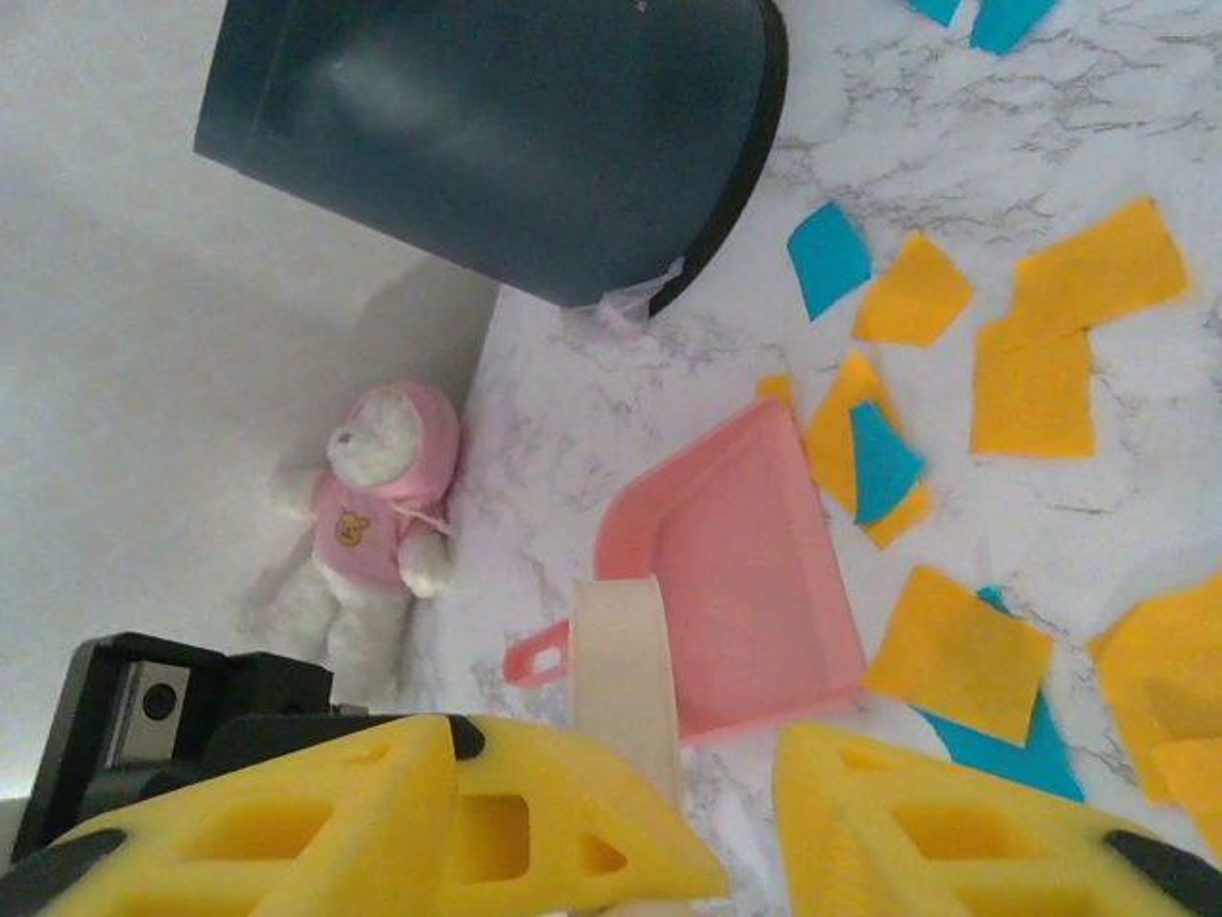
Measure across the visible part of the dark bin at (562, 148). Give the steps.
True size ≈ 29.0 cm
Edges: (205, 155), (764, 155)
Apparent size = 764 - 205 = 559 px
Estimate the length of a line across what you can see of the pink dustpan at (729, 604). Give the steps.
True size ≈ 14.0 cm
Edges: (680, 451), (768, 723)
Apparent size = √((768 - 680)² + (723 - 451)²) = 286 px
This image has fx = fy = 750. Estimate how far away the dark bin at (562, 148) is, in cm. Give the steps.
Depth = focal length × true size / apparent size = 750 × 29.0 / 559 = 38.9 cm
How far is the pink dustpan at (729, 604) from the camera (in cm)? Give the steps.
Depth = focal length × true size / apparent size = 750 × 14.0 / 286 = 36.7 cm
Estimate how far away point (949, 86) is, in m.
0.320
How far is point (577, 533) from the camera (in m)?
0.489
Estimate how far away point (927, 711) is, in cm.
26.0
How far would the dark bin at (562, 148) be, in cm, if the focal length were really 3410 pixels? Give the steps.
Depth = focal length × true size / apparent size = 3410 × 29.0 / 559 = 176.9 cm
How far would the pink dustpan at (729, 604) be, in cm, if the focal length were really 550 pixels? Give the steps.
Depth = focal length × true size / apparent size = 550 × 14.0 / 286 = 26.9 cm
